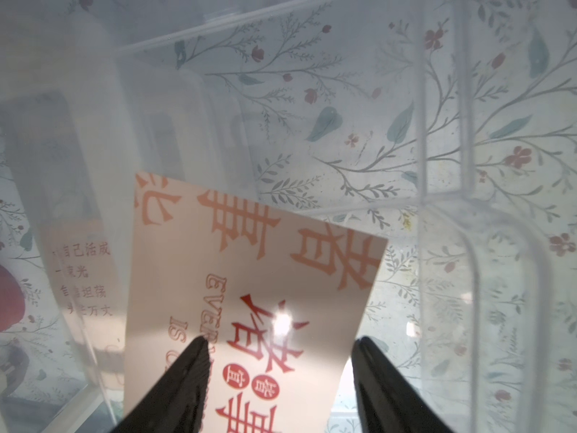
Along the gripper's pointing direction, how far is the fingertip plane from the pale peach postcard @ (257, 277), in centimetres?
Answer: 1.1 cm
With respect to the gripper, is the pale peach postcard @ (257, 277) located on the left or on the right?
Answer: left
